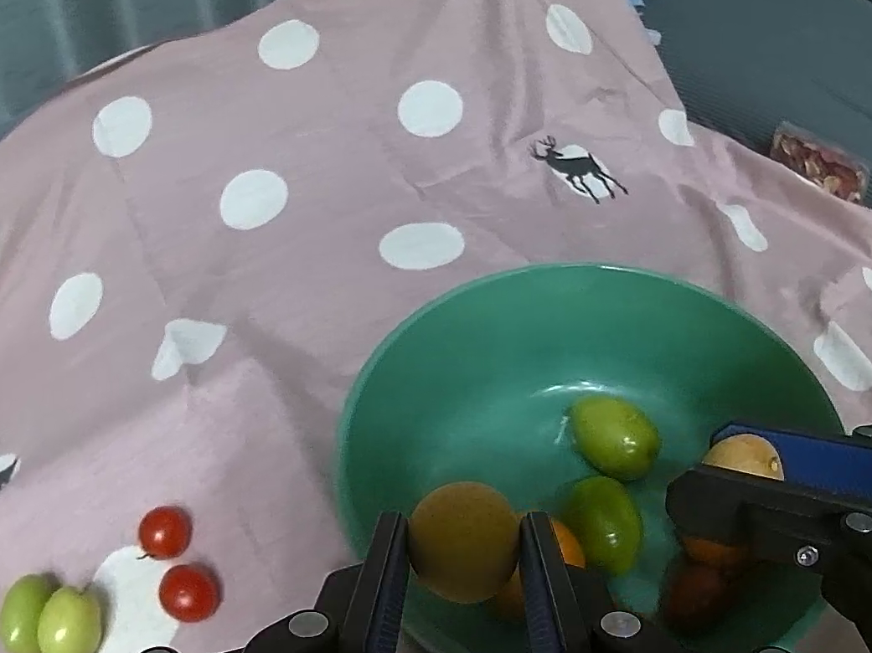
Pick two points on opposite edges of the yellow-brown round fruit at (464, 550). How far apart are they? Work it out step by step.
Physical size: about 2.8 cm
Endpoints: (464, 481), (464, 604)
Apparent size = 604 - 481 = 123 px
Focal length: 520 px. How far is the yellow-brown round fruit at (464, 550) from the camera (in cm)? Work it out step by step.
Depth = focal length * physical size / apparent size = 520 * 2.8 / 123 = 11.8 cm
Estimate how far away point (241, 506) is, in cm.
23.9
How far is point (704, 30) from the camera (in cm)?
51.1
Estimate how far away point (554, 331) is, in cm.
26.8
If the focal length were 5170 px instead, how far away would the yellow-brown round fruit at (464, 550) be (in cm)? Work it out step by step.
Depth = focal length * physical size / apparent size = 5170 * 2.8 / 123 = 117.7 cm
